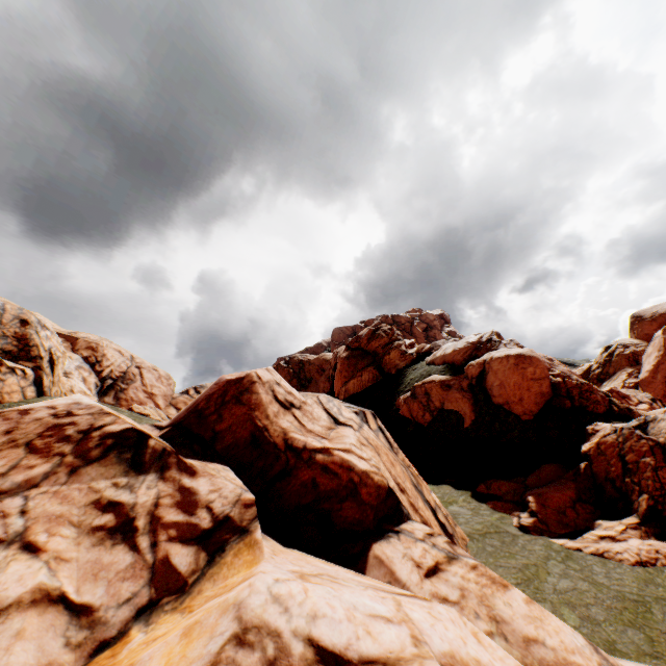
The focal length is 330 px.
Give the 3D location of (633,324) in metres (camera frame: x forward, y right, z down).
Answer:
(57.00, 51.39, -1.51)

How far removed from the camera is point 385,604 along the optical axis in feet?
14.8

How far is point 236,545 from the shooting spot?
6172 mm

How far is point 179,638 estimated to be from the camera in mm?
3725

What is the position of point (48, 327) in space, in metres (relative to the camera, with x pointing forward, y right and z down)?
(47.28, -40.41, -0.81)

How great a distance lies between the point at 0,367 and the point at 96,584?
46.0 m

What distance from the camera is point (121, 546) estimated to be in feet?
18.7

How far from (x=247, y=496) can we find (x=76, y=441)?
381 cm

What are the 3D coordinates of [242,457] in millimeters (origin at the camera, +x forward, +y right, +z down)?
(9492, -2566, 3545)

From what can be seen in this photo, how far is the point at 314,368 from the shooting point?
64.0m

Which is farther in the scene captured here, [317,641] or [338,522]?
[338,522]

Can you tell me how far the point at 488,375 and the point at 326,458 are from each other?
72.3ft

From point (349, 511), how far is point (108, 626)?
18.7ft

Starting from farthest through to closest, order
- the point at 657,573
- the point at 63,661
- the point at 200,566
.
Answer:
the point at 657,573
the point at 200,566
the point at 63,661

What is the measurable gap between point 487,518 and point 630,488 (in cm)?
693

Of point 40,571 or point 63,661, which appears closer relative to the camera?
point 63,661

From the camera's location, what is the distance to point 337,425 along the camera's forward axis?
41.5 feet

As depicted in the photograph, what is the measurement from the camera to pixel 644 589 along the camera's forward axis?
38.8 feet

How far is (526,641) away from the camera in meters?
6.68

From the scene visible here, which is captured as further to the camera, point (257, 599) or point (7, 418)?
point (7, 418)

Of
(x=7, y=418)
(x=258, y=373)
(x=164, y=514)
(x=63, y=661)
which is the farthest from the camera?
(x=258, y=373)

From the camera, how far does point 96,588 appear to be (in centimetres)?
512

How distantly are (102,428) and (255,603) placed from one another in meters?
5.75
